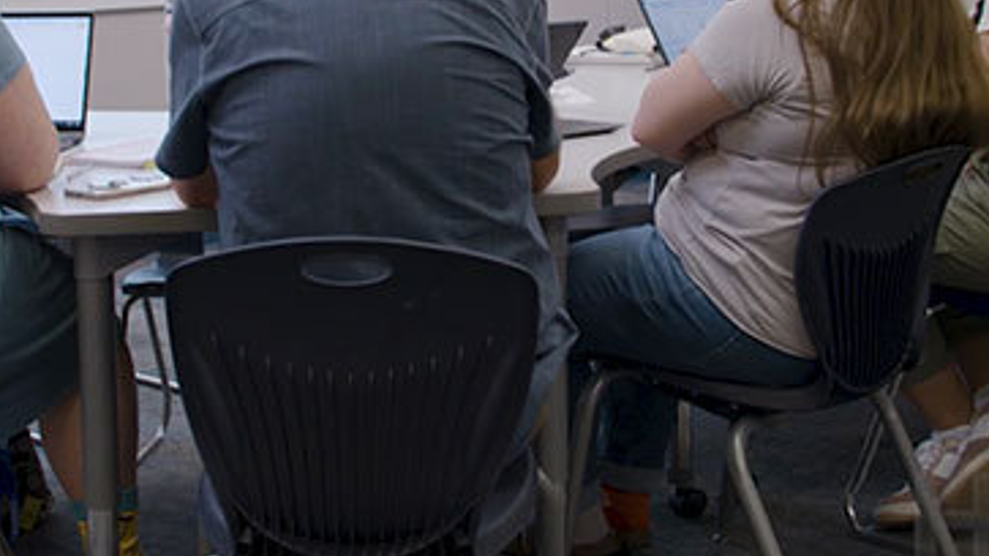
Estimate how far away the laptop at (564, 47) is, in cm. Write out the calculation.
Endpoints: (561, 20), (561, 77)
Physical span ≈ 11.4 cm
Apparent span = 77 - 20 = 57 px
Focal length ≈ 1580 px
Distance = focal length * physical span / apparent span = 1580 * 11.4 / 57 = 316.0 cm
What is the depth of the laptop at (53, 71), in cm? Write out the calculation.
Endpoints: (62, 12), (62, 146)
Physical span ≈ 22.3 cm
Apparent span = 146 - 12 = 134 px
Distance = focal length * physical span / apparent span = 1580 * 22.3 / 134 = 262.9 cm
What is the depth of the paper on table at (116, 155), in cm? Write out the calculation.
Endpoints: (64, 153), (156, 153)
Physical span ≈ 13.7 cm
Apparent span = 156 - 64 = 92 px
Distance = focal length * physical span / apparent span = 1580 * 13.7 / 92 = 235.3 cm
